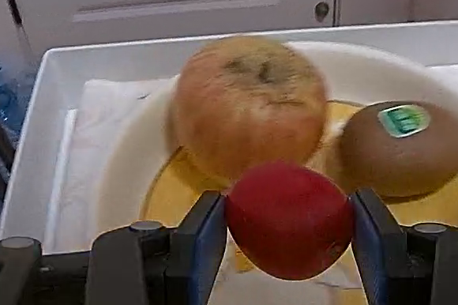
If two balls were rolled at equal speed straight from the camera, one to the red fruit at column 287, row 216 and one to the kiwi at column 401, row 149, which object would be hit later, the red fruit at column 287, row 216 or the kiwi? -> The kiwi.
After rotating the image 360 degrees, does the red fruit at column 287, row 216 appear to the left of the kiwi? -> Yes.
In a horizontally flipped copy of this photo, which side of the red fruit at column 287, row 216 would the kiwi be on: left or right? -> Left.
